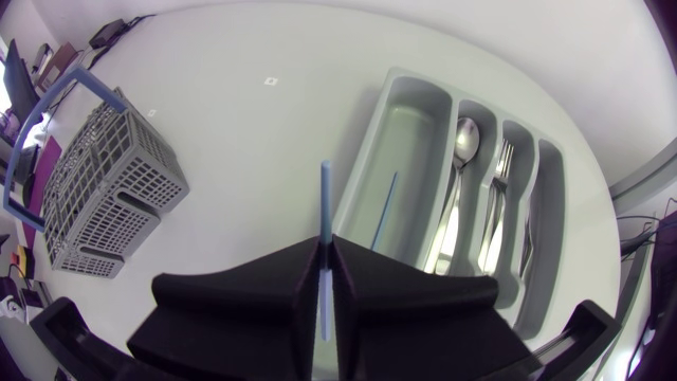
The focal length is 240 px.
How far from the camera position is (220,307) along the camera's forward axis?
0.038 m

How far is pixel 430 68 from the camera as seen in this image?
34.5 centimetres

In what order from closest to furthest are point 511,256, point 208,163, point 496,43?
point 511,256 → point 208,163 → point 496,43

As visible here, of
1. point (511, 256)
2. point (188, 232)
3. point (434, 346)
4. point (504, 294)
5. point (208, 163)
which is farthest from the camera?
point (208, 163)

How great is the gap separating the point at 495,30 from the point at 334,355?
60.8 cm

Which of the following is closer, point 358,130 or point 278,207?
point 278,207

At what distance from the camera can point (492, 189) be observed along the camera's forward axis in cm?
25.2

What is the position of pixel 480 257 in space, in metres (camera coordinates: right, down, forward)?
(0.175, 0.091, 0.226)

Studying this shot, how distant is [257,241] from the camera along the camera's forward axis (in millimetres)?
252

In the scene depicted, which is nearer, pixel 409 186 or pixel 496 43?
pixel 409 186

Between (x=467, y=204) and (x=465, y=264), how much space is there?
0.074 m

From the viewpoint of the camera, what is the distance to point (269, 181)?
0.279m

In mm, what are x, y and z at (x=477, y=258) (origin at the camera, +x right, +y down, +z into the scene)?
(155, 84, 207)

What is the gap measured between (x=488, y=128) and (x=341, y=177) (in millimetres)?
198

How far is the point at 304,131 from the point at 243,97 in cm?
11.8

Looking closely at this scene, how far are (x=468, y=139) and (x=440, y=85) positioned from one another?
0.075 meters

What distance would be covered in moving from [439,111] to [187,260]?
0.363 metres

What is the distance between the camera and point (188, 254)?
9.70 inches

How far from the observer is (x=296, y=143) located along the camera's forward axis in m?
0.297

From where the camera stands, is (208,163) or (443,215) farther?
(208,163)

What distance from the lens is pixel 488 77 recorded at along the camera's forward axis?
0.340 meters

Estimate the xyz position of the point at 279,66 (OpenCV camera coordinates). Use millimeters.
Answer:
(-79, -182, 356)

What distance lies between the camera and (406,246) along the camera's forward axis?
23.2 cm
